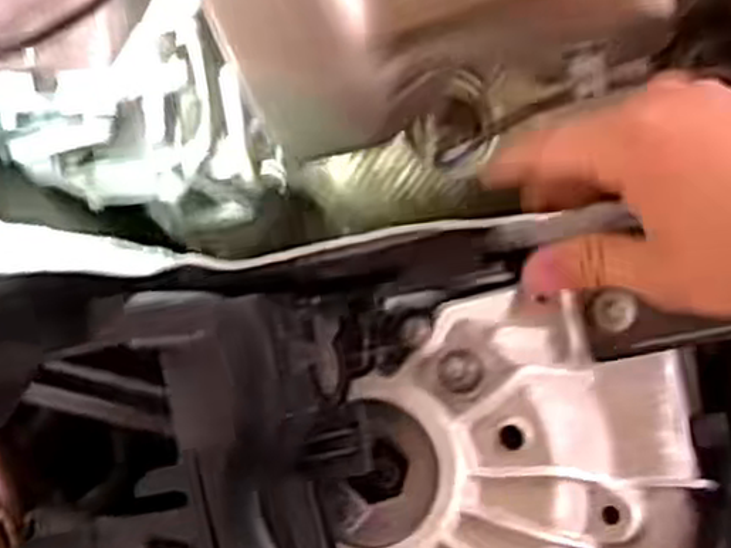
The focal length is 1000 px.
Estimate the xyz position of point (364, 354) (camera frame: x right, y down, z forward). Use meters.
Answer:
(0.000, 0.037, 0.459)

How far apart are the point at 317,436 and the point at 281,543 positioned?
0.153 ft

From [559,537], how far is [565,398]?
2.71 inches

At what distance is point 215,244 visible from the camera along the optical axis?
757 mm

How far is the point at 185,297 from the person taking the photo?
415 mm

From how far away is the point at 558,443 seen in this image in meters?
0.451

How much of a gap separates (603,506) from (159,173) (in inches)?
12.29

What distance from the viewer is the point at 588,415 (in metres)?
0.484

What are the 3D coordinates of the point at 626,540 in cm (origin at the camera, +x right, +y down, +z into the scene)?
(12.3, 12.5, 44.8)

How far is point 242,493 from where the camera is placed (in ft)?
1.325

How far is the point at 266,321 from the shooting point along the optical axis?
40.5 cm

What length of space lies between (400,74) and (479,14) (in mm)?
46

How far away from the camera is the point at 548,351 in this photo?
0.491 metres

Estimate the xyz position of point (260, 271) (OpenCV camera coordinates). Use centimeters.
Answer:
(-4.1, 0.0, 40.9)

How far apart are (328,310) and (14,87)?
0.562 feet

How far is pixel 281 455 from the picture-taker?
408 mm

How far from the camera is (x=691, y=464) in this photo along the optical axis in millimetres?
484
